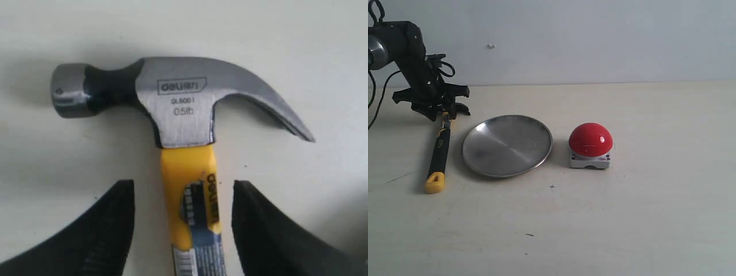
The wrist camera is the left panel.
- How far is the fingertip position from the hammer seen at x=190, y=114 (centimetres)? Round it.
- roughly 4 centimetres
